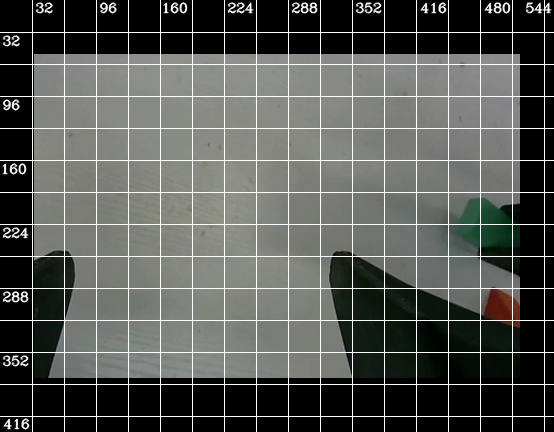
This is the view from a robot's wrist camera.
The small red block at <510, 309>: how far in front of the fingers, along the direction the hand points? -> around 88 mm
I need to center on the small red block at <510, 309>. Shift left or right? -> right
